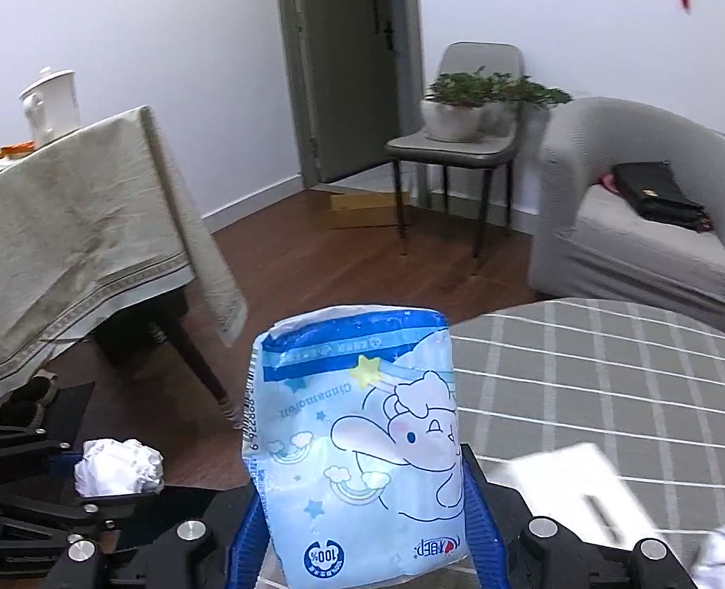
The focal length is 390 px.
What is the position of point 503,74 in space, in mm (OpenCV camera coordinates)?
(508, -837, 1223)

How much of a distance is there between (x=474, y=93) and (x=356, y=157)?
1.557 m

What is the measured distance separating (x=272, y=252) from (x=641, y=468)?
5.227ft

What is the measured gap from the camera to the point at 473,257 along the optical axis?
56.69 inches

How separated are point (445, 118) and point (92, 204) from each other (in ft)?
3.703

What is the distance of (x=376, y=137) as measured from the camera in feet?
8.674

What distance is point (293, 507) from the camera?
8.6 cm

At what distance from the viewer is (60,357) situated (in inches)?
46.96

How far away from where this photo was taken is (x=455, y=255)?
1.463m

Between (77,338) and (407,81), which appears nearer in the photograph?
(77,338)

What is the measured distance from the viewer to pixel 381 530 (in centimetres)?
8.6

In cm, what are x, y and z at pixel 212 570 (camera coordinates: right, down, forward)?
(-3.1, 5.5, 6.1)

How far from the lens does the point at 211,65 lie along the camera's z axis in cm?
161.9

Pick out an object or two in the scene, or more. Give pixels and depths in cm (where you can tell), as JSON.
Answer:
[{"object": "white box", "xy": [578, 489]}, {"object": "blue-and-white cartoon-printed packet", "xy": [361, 463], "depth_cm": 9.2}, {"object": "cloth-draped table", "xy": [23, 240]}, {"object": "grey armchair", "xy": [649, 249], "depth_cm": 77.1}]

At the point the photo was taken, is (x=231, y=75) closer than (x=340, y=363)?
No

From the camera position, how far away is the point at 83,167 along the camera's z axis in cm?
41.5

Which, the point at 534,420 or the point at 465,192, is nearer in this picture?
the point at 534,420

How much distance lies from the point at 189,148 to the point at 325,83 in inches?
37.19
